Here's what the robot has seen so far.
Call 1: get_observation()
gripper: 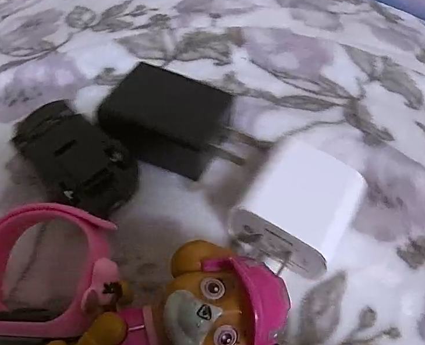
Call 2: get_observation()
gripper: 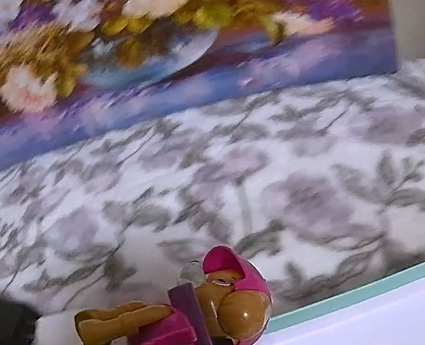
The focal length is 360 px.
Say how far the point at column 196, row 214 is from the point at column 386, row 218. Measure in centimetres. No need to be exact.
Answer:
15 cm
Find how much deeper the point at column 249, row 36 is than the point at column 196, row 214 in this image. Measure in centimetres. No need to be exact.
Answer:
7 cm
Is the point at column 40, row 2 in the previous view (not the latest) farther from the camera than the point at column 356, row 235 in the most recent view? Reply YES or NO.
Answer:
YES
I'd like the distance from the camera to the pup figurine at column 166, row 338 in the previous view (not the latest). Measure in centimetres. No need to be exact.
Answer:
9 cm
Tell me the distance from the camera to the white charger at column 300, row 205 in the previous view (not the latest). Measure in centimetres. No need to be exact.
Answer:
13 cm
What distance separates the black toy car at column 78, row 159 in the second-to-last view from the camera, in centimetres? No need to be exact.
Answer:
14 cm
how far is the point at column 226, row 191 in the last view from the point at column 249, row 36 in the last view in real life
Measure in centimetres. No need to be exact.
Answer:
18 cm
